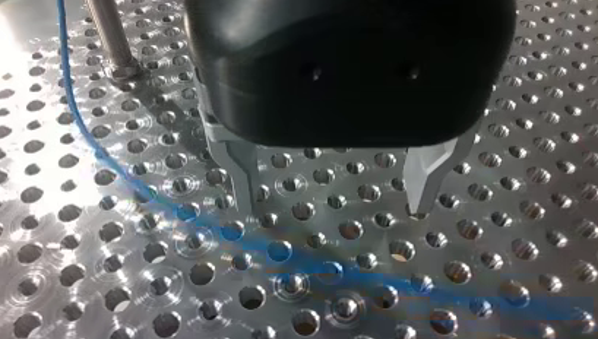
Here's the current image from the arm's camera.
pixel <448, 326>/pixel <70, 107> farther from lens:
Pixel <70, 107>.
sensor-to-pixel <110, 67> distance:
0.22 meters.
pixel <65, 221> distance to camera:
0.17 meters.
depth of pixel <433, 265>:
0.16 meters.
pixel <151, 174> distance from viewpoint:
0.19 meters.
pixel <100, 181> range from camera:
0.18 meters.
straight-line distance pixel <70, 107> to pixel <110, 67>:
0.03 meters.
